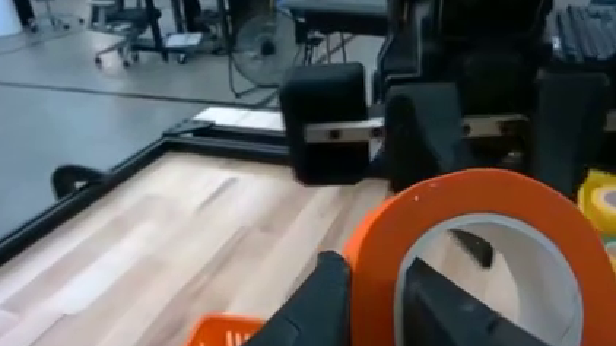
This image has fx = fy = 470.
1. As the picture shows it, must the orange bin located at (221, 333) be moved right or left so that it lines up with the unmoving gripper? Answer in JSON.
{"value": "right"}
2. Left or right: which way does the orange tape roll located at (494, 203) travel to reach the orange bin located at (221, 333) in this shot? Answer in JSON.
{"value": "left"}
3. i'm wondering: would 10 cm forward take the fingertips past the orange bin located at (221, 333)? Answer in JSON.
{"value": false}
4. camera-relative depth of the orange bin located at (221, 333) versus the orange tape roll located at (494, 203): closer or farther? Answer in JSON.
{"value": "farther"}
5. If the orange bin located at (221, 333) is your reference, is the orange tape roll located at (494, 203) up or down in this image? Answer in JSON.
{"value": "up"}
